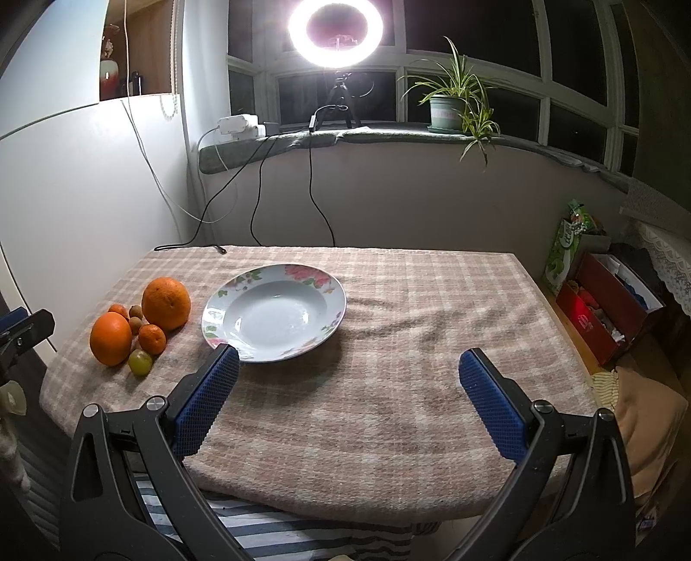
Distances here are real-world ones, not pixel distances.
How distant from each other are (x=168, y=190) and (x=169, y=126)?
0.192m

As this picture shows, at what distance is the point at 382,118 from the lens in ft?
4.046

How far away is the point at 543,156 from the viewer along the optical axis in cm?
55.7

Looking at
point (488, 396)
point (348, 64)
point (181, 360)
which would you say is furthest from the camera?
point (348, 64)

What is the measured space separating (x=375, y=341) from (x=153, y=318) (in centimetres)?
28.7

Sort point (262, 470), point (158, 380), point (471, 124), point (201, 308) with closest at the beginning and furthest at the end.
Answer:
point (262, 470) → point (158, 380) → point (201, 308) → point (471, 124)

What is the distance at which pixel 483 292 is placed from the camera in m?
0.359

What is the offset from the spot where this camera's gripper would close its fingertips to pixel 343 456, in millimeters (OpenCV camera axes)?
(-4, 114, 52)

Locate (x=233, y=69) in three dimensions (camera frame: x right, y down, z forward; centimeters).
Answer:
(-48.9, -87.5, 82.0)

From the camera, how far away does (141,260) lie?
1.579ft

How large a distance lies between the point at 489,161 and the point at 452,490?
717mm

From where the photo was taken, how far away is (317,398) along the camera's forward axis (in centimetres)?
23.1

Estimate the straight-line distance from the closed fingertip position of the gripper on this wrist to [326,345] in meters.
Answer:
0.169

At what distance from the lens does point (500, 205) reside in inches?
25.96

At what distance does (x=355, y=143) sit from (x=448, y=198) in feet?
0.942

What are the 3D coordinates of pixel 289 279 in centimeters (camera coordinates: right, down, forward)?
(-8.0, 1.0, 36.6)

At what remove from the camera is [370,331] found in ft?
1.006

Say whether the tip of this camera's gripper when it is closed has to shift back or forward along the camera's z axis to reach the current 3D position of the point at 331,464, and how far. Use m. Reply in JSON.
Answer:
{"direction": "forward", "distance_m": 0.046}

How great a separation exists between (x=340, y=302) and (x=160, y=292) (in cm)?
23.6

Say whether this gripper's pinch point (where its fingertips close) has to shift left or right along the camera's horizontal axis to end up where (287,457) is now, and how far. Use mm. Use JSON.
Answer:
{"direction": "left", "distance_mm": 51}

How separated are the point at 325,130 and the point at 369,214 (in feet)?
0.859

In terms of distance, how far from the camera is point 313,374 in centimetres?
25.6

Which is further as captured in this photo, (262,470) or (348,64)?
(348,64)

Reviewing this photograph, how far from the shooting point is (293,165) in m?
0.652

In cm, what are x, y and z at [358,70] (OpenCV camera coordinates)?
(5.9, -103.9, 108.3)

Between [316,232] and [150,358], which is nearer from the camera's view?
[150,358]

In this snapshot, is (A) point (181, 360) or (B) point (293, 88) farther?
(B) point (293, 88)
